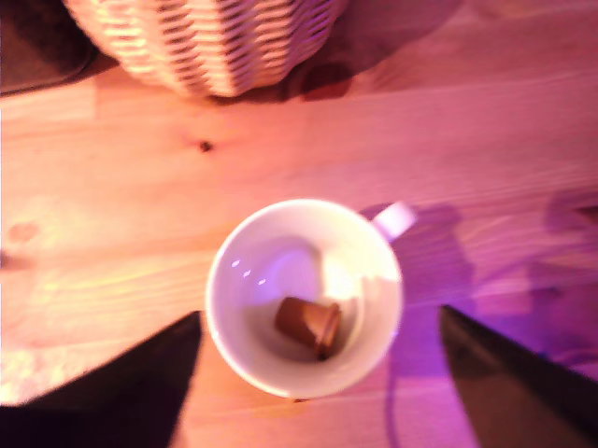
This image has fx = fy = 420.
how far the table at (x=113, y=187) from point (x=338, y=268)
approximately 15.3 centimeters

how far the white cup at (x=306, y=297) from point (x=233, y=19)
approximately 15.3 centimeters

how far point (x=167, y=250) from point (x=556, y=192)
approximately 24.7 centimeters

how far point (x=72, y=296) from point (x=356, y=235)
approximately 17.8 centimeters

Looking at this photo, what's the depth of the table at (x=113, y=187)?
approximately 27.4 centimeters

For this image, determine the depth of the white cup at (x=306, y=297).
approximately 25.1 centimeters

